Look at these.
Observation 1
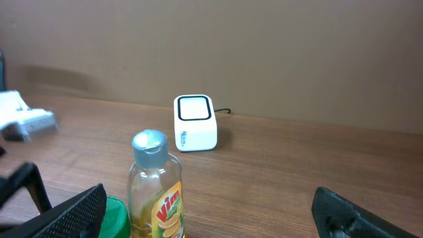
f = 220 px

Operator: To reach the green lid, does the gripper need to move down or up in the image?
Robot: Down
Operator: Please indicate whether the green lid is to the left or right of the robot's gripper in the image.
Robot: Left
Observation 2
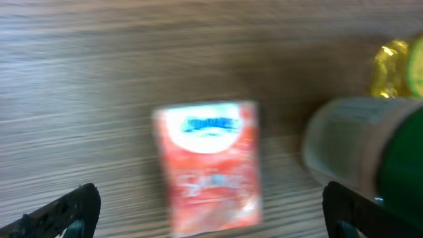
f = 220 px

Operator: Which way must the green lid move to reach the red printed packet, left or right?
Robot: Left
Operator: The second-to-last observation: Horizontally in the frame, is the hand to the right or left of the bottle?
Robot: Right
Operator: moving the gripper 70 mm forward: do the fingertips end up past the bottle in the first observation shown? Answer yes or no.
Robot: No
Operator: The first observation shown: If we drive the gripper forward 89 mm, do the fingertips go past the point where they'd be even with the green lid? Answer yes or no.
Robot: Yes
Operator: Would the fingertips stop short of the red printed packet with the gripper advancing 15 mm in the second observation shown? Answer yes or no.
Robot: Yes
